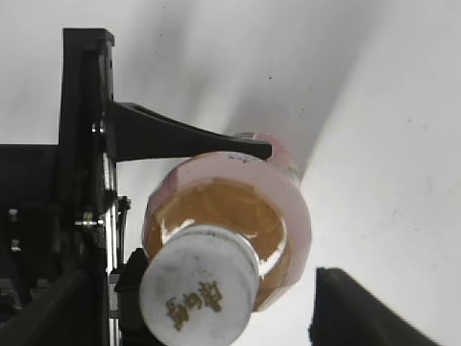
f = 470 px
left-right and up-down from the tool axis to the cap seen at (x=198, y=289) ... Left: 0.1 centimetres / up: 0.9 centimetres.
